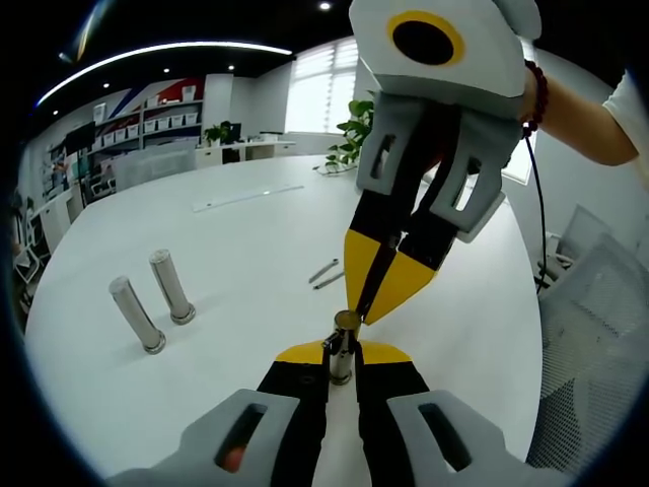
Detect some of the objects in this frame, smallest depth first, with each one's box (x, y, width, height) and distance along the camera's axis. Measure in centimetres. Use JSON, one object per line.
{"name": "green potted plant", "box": [326, 100, 48, 72], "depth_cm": 68.2}
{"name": "white desk", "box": [196, 141, 100, 27], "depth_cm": 216.6}
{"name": "green potted plant", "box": [204, 121, 27, 26], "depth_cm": 246.3}
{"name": "white storage bin", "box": [186, 113, 12, 12], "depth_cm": 323.9}

